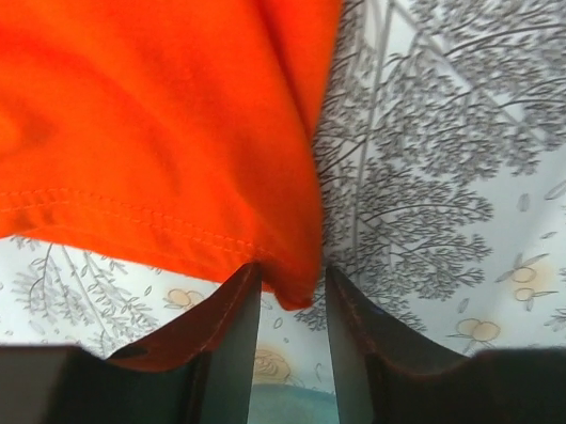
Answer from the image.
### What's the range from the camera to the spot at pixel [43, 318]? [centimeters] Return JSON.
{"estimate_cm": 21.2}

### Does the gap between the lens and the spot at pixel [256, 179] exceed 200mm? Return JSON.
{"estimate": false}

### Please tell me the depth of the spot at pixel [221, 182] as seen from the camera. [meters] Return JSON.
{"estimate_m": 0.126}

